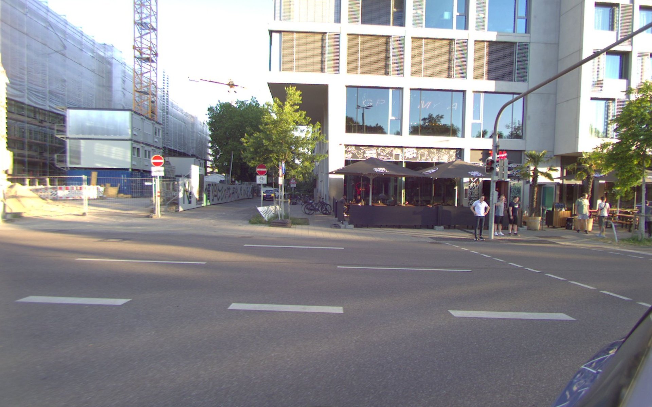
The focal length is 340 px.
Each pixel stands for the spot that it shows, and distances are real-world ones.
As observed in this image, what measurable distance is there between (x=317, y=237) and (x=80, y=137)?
3171 centimetres

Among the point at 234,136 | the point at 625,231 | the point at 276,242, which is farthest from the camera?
the point at 234,136

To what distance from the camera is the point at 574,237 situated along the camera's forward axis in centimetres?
1457

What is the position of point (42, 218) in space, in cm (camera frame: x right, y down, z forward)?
(-1332, 89, 1610)

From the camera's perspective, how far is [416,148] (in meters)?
22.3

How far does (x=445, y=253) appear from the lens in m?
9.75

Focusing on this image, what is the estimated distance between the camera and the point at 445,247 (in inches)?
435

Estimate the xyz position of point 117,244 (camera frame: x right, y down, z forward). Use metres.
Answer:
(-5.90, 1.25, 9.76)

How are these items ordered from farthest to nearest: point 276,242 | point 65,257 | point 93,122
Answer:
point 93,122, point 276,242, point 65,257

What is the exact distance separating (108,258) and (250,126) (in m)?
11.2

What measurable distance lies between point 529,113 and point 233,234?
20635 millimetres

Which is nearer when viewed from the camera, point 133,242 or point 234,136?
point 133,242

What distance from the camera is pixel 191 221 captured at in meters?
16.8

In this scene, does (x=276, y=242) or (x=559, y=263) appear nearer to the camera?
(x=559, y=263)

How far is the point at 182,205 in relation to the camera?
71.4 ft

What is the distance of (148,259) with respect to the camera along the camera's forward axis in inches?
299

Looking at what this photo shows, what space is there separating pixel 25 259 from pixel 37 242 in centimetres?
313

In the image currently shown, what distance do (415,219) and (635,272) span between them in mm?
9224

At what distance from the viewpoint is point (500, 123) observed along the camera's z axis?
14.0m

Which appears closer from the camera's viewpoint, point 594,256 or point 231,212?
point 594,256

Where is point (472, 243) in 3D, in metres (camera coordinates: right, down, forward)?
(5.47, 1.54, 12.22)

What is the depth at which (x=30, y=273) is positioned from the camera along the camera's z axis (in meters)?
6.07

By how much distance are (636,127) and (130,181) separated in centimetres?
3770
